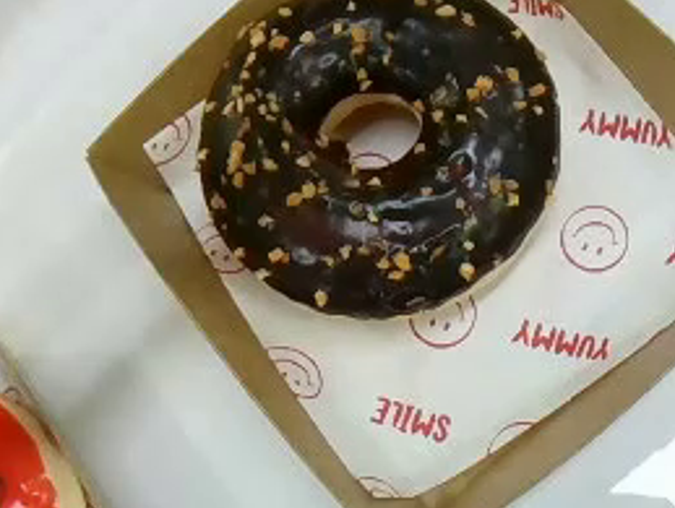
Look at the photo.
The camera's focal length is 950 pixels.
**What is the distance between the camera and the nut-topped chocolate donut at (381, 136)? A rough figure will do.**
Looks like 25 cm.

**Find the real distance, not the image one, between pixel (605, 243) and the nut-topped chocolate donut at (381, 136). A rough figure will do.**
My estimate is 6 cm.

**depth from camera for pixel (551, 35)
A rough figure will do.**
The depth is 25 cm.

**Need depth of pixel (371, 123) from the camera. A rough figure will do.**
About 25 cm.

